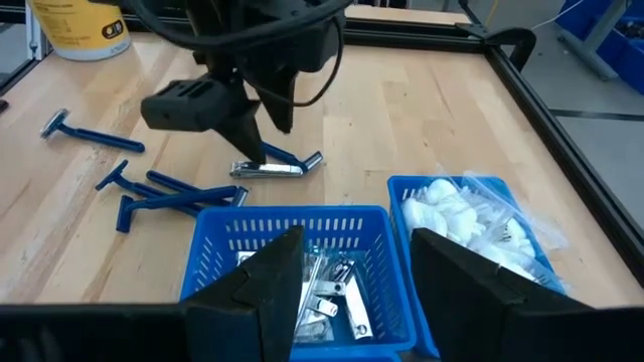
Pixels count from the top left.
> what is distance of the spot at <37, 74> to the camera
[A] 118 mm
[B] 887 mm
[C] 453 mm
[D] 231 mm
C
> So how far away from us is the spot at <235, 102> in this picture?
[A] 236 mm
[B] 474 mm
A
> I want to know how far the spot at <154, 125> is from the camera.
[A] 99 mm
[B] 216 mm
B
